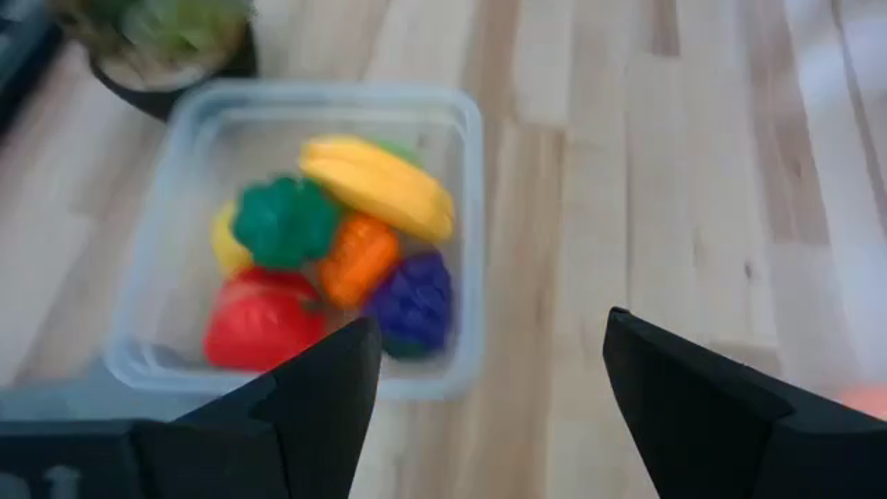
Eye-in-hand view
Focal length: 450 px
<question>How close are the fingertips to the red fruit at pixel [266, 320], distance-wise? A rough figure will do. Reply in plain English.</question>
<answer>Straight-line range from the fingertips to the red fruit at pixel [266, 320]: 6 inches.</answer>
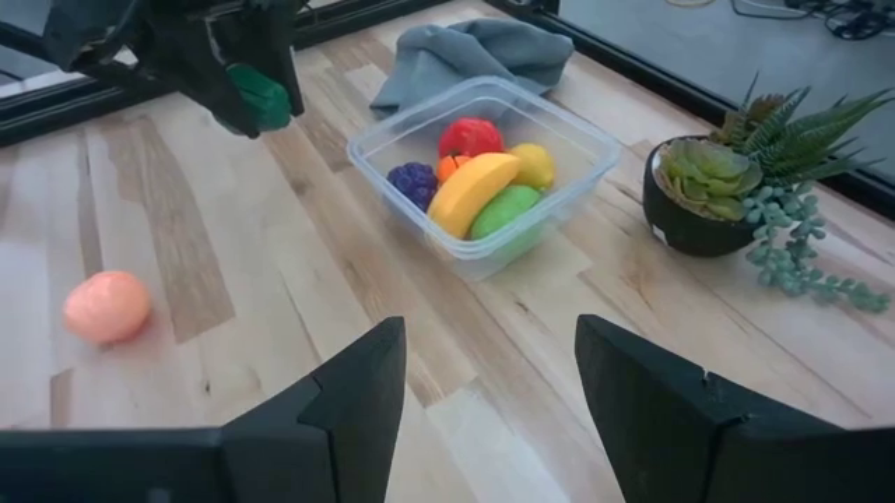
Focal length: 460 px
<question>How close are the fingertips to the spiky potted plant at pixel [793, 147], distance-wise? A rough figure will do. Reply in plain English.</question>
<answer>Straight-line range from the fingertips to the spiky potted plant at pixel [793, 147]: 12 inches.</answer>
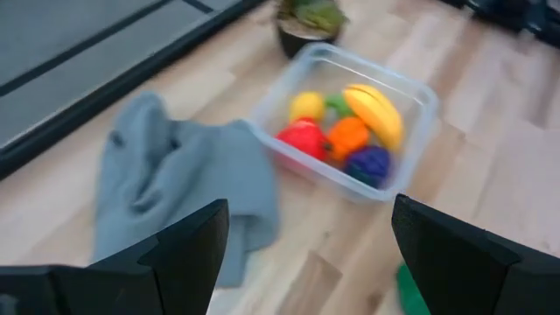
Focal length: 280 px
<question>How close are the fingertips to the grey cloth at pixel [178, 164], distance-wise? A rough figure will do. Reply in plain English.</question>
<answer>Straight-line range from the fingertips to the grey cloth at pixel [178, 164]: 7 inches.</answer>
